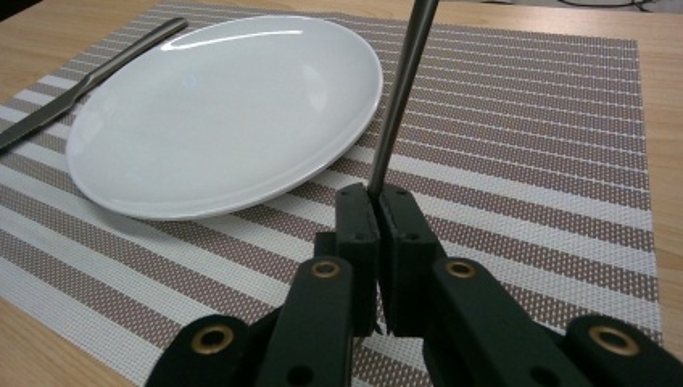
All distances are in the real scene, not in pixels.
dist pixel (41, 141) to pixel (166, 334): 19.7 centimetres
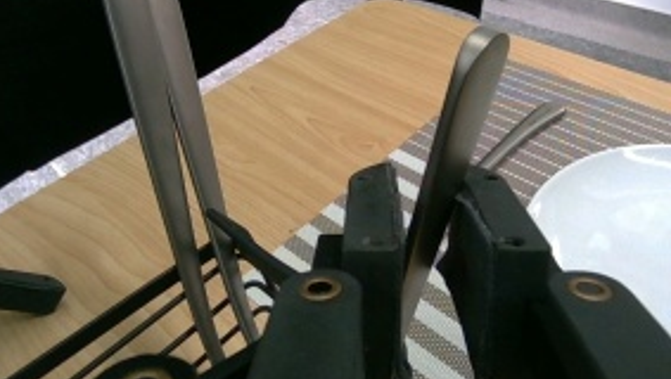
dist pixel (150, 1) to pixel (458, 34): 38.8 centimetres
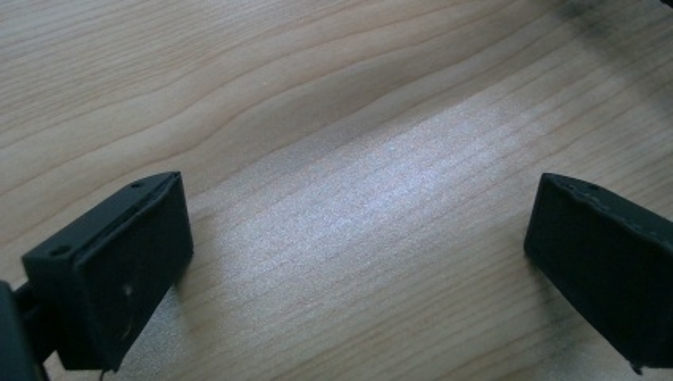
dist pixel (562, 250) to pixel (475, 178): 3.7 centimetres
